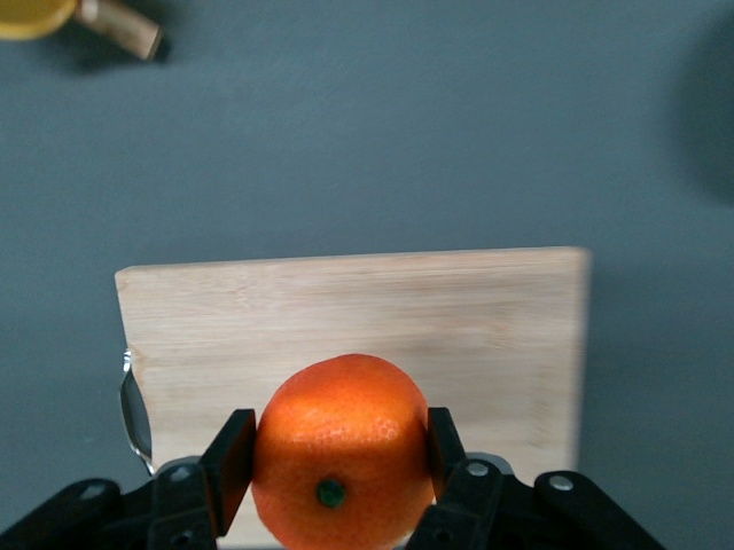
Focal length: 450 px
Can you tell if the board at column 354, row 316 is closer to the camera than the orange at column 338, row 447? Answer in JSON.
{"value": false}
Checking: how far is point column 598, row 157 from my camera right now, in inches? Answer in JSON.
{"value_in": 11.9}
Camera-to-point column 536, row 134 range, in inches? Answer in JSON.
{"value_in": 11.8}
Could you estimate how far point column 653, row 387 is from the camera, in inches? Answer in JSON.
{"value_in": 13.4}
